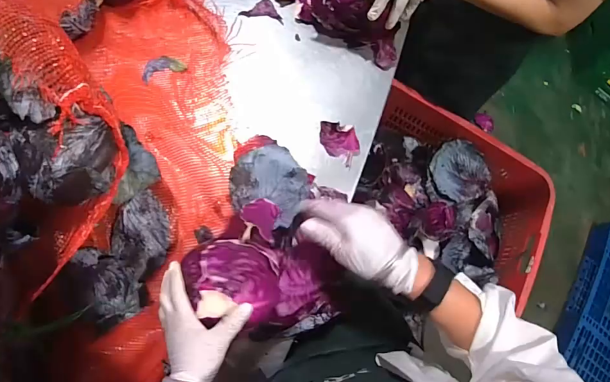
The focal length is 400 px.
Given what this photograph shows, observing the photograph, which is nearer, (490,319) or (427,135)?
(490,319)

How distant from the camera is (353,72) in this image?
0.649 meters

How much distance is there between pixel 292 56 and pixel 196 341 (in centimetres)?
47.4

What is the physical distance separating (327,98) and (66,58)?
1.369ft

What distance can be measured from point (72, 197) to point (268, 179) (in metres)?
0.283

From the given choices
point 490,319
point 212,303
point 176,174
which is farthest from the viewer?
point 176,174

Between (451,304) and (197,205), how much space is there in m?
0.373

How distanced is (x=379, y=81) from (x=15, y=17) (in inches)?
21.79

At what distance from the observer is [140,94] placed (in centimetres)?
59.6

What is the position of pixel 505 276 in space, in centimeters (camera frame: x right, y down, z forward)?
(52.1, 21.6, 90.8)

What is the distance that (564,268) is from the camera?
4.766 feet

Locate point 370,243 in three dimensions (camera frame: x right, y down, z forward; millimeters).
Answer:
(69, 55, 408)

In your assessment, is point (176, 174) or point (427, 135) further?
point (427, 135)

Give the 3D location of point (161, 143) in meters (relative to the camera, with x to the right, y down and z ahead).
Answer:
(-0.218, -0.074, 0.574)

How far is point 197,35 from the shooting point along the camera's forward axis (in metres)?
0.629

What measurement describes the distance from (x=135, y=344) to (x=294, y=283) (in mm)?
239

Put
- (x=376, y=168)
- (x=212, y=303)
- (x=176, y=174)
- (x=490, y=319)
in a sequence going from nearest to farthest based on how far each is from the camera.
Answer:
1. (x=490, y=319)
2. (x=212, y=303)
3. (x=176, y=174)
4. (x=376, y=168)

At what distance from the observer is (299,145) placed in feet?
1.952

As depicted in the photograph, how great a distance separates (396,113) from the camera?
105.2cm

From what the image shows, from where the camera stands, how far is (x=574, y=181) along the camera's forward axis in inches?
61.13

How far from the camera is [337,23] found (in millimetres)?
616

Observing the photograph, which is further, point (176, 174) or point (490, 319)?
point (176, 174)

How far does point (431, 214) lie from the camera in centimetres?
94.9
